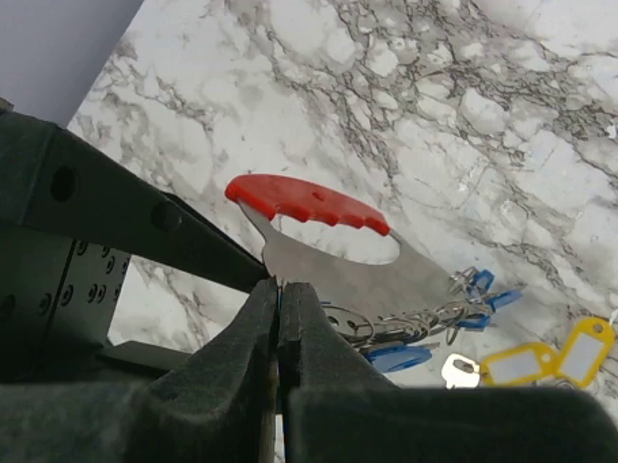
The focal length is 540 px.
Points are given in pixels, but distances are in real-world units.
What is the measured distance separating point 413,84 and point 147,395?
40.1 centimetres

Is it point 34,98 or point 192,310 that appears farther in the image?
point 34,98

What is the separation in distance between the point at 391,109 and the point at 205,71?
199 millimetres

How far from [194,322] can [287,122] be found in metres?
0.193

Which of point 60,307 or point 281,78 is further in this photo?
point 281,78

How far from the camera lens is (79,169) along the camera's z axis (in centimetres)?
11.1

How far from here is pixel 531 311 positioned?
0.344 m

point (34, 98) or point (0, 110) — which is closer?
point (0, 110)

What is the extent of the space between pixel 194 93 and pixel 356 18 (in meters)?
0.172

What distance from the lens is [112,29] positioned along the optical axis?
603 mm

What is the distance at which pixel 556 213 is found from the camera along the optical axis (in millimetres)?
345

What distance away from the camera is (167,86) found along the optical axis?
532mm

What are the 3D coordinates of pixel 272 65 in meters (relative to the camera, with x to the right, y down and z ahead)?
(-0.032, -0.147, 0.472)

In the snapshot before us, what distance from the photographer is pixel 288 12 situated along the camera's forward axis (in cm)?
47.2

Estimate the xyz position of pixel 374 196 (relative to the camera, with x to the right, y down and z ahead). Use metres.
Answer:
(0.050, -0.027, 0.409)

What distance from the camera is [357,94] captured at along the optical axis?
427 mm

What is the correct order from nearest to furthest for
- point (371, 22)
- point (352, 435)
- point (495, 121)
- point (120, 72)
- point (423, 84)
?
point (352, 435)
point (495, 121)
point (423, 84)
point (371, 22)
point (120, 72)

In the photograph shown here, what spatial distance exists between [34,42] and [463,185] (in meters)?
0.473

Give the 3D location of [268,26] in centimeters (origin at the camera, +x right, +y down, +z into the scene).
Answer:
(-3.7, -18.6, 48.1)

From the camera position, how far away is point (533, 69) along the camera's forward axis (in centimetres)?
36.4

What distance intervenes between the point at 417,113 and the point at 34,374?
32.7 centimetres

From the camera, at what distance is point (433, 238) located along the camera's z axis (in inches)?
15.03

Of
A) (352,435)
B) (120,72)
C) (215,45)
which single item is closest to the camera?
(352,435)
